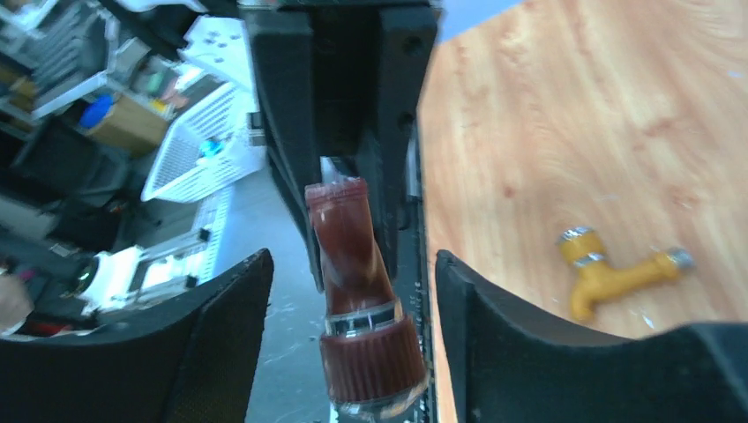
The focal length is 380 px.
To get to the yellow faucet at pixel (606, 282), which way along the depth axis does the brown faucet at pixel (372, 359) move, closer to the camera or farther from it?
Farther.
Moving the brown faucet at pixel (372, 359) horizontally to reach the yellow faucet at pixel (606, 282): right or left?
Right.
